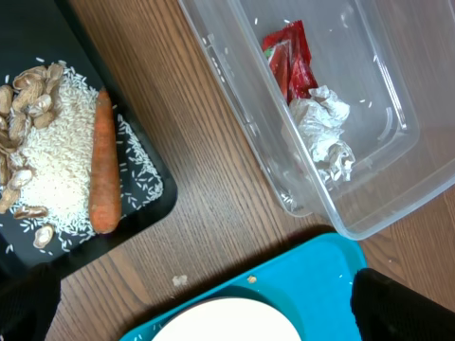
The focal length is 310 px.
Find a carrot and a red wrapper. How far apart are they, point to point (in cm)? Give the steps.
Carrot: pixel (105, 190), depth ≈ 26.5 cm
Red wrapper: pixel (286, 51), depth ≈ 29.0 cm
Difference across the image ≈ 20.8 cm
Depth difference = 29.0 − 26.5 = 2.5 cm
Distance = √(difference across the image² + depth difference²) = √(20.8² + 2.5²) = 20.9 cm
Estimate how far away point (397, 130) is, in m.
0.354
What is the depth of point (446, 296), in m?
0.410
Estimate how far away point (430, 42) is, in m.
0.281
